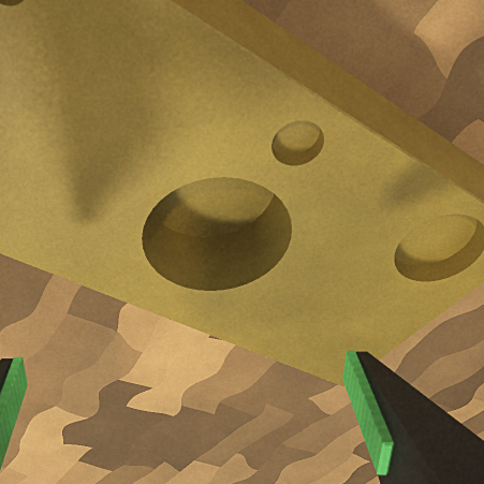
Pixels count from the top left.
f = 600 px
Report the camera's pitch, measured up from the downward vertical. About 43 deg.
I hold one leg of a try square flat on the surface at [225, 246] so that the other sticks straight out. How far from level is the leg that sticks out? About 0 deg.
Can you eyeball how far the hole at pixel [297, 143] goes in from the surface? About 0.005 metres.
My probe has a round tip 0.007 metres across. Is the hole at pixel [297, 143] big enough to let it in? Yes.
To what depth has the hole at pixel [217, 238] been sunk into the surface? About 0.026 metres.
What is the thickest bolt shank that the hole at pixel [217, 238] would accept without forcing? About 0.044 metres.
